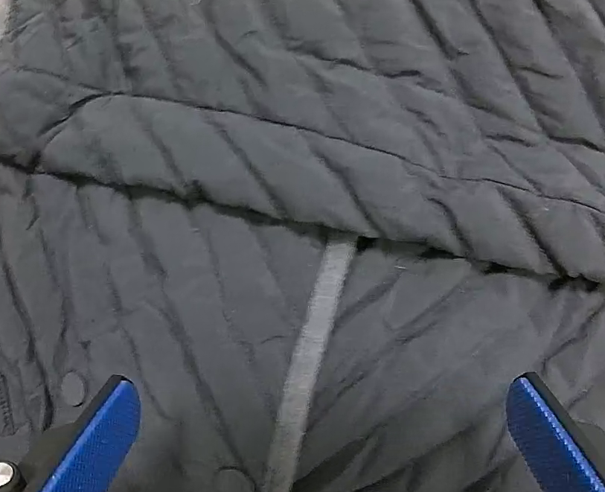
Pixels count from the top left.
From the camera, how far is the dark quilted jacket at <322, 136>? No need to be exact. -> The depth is 31 centimeters.
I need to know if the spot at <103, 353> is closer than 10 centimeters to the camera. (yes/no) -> No
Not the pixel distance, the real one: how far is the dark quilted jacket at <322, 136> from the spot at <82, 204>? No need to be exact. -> Straight line: 20 centimeters.
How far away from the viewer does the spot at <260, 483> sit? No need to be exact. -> The depth is 28 centimeters.
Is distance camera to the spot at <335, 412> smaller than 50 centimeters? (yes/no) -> Yes
